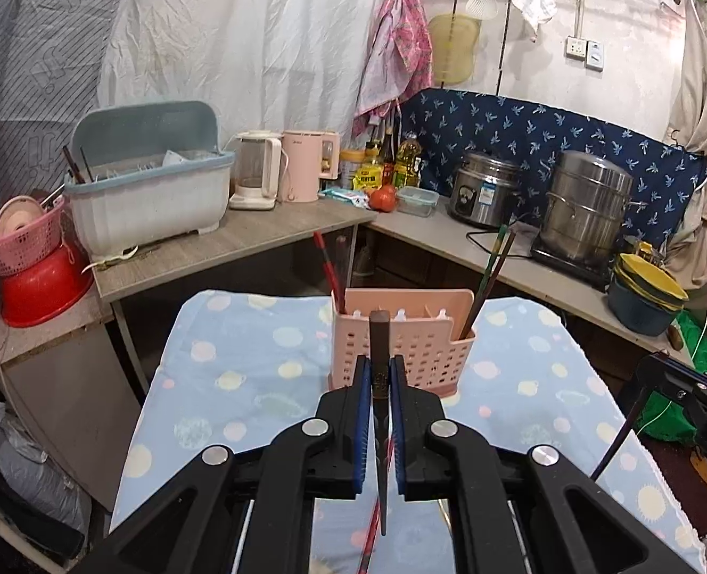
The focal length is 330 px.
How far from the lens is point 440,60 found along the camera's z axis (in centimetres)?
129.3

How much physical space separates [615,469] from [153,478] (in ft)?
1.97

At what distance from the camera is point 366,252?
1191 millimetres

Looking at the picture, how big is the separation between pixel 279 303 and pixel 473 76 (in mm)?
1385

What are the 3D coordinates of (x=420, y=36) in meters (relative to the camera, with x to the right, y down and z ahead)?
(0.284, -1.161, 1.168)

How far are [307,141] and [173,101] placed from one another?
1.468 ft

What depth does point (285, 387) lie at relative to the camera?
0.44 meters

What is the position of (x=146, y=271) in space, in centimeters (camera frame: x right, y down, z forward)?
(-41.0, -2.8, 55.5)

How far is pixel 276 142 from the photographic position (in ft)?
2.77

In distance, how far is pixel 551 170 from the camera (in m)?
1.10

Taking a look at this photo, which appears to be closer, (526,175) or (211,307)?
(211,307)

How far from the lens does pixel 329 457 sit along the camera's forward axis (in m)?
0.07

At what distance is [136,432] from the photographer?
325mm

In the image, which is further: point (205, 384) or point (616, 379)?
point (616, 379)

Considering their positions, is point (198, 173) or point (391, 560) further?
point (198, 173)

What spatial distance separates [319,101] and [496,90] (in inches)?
31.60

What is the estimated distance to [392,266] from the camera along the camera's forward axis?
117.4cm

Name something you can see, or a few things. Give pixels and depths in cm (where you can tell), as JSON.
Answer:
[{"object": "dark brown chopstick", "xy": [378, 343]}, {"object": "red chopstick", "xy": [367, 554], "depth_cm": 24.5}, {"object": "desk", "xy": [231, 375], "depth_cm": 44.4}]
